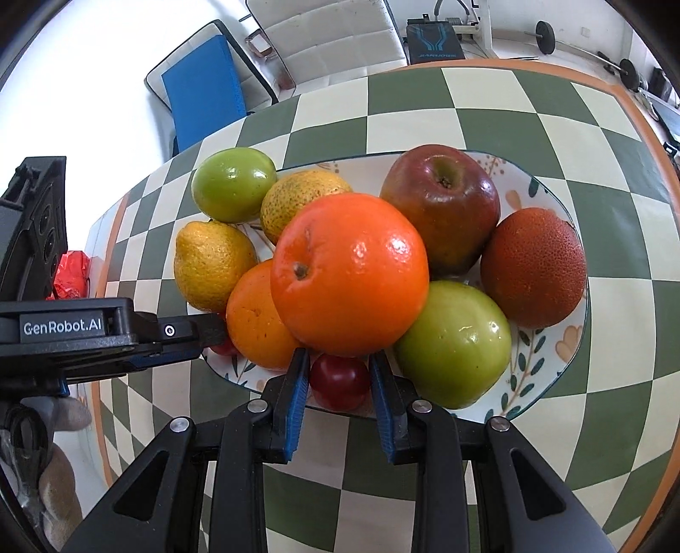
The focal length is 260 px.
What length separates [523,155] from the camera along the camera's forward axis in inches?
5.59

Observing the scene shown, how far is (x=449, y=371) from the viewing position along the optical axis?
9.1 centimetres

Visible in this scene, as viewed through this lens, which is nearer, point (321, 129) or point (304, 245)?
point (304, 245)

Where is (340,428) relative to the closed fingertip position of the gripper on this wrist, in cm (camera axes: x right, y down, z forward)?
(0.0, 5.4, 2.5)

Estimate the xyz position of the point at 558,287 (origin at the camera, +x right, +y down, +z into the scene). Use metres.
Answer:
(0.090, -0.001, 0.079)

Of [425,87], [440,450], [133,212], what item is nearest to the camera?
[440,450]

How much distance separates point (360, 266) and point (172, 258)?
0.884 feet

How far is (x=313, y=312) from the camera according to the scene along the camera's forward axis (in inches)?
3.23

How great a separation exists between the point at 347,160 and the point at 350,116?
86 mm

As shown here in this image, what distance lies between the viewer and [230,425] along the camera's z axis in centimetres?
6.6

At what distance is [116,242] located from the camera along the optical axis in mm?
357

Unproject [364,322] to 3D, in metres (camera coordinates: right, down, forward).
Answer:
(0.008, 0.010, 0.080)

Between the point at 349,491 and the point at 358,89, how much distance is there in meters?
0.351

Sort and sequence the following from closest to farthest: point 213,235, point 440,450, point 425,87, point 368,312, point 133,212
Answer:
point 440,450 < point 368,312 < point 213,235 < point 425,87 < point 133,212

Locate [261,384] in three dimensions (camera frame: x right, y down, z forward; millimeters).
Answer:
(-49, 60, 152)

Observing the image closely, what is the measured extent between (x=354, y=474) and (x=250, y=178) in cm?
20.4

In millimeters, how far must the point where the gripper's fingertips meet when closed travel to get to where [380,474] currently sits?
88

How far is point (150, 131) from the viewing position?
2.207ft

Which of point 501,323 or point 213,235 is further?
point 213,235

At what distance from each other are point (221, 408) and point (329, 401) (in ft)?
0.446

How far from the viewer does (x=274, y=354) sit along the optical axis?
12.5 centimetres

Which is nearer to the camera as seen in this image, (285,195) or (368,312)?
(368,312)

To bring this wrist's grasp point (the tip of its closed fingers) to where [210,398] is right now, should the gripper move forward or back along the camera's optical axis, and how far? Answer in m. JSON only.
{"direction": "forward", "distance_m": 0.068}

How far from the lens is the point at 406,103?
187mm

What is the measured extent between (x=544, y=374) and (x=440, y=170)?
0.112 m

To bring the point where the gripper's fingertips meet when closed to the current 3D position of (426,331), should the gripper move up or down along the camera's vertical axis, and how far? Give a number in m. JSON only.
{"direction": "up", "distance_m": 0.020}

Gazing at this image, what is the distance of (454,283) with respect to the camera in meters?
0.102
